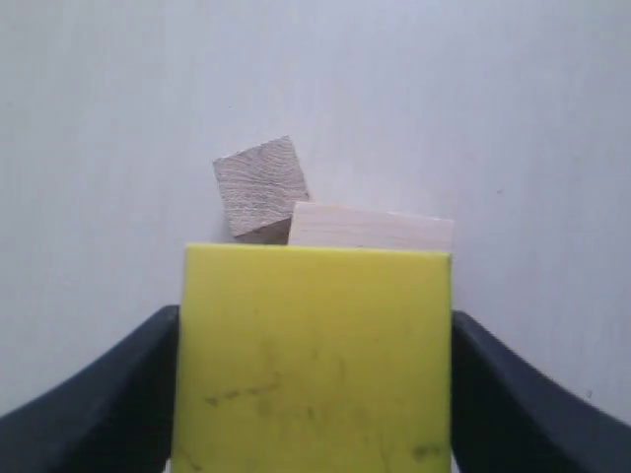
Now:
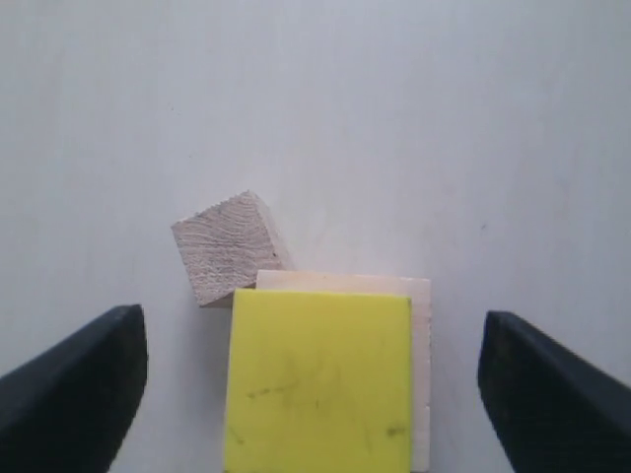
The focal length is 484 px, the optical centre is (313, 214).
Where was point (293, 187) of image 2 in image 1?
[323, 143]
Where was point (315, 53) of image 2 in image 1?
[354, 20]
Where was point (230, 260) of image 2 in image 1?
[265, 197]
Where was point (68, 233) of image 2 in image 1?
[107, 167]
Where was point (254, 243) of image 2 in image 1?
[289, 184]
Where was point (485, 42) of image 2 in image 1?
[516, 24]
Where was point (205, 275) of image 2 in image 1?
[241, 208]
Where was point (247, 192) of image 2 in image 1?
[287, 137]
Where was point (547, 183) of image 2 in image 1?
[563, 158]
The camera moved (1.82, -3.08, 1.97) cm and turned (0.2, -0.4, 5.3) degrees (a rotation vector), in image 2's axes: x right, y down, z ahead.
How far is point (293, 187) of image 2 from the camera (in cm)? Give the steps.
Match in image 1: (323, 143)
Lens distortion: small
Without the rotation = (323, 143) rotated by (-0.2, 0.4, -5.3) degrees = (320, 144)
Disparity in y = 144 - 187 = -43 px
Pixels from centre = 144 - 214 = -70 px
Depth = (focal length · move down - pixels from centre · move ahead) / disparity = (484 · (-3.08) - (-70) · 1.97) / (-43) = (-1490.72 - (-137.9)) / (-43) = -1352.82 / (-43) = 31.5 cm
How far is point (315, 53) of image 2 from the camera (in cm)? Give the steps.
Match in image 1: (354, 20)
Lens distortion: small
Without the rotation = (354, 20) rotated by (-0.2, 0.4, -5.3) degrees = (339, 19)
Disparity in y = 19 - 53 = -34 px
Pixels from centre = 19 - 214 = -195 px
Depth = (focal length · move down - pixels from centre · move ahead) / disparity = (484 · (-3.08) - (-195) · 1.97) / (-34) = (-1490.72 - (-384.15)) / (-34) = -1106.57 / (-34) = 32.5 cm
